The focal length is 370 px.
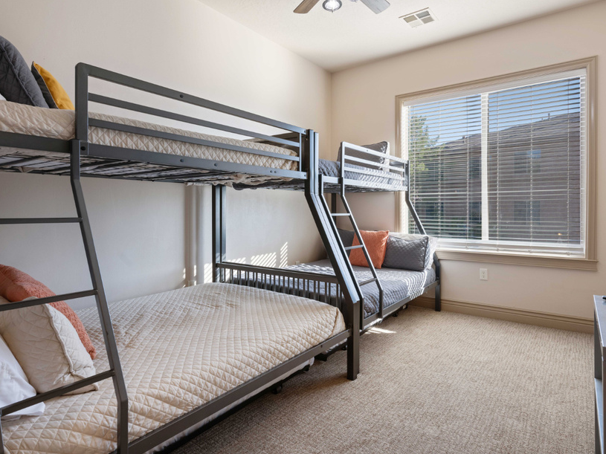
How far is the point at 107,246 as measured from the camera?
8.06 feet

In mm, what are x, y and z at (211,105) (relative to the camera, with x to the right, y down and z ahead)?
(-425, -567, 1721)

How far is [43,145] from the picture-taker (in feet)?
3.96

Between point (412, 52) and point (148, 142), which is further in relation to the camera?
point (412, 52)

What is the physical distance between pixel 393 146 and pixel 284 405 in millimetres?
2967

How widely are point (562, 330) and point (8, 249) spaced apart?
4.04 m

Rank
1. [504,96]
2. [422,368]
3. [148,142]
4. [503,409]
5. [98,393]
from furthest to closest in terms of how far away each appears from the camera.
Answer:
[504,96], [422,368], [503,409], [148,142], [98,393]

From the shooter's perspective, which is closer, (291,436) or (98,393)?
(98,393)

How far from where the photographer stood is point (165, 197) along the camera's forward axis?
2815 mm

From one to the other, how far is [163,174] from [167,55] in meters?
1.21

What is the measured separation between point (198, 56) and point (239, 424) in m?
2.65

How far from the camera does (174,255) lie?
2892mm

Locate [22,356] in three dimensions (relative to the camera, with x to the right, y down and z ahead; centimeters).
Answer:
(-87, 40, 117)

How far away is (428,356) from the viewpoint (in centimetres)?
265

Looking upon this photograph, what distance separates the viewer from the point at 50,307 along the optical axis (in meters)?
1.23

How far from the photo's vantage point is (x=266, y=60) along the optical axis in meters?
3.61

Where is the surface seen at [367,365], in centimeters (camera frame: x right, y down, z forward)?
(43, 92, 251)

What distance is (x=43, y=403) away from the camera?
1.12m

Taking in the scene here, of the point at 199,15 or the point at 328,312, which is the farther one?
the point at 199,15

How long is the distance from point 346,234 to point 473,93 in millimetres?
1876

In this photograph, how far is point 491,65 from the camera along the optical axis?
3.46m

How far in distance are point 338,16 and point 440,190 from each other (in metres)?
1.96

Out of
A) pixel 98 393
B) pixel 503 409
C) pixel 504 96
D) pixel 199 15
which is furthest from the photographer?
pixel 504 96
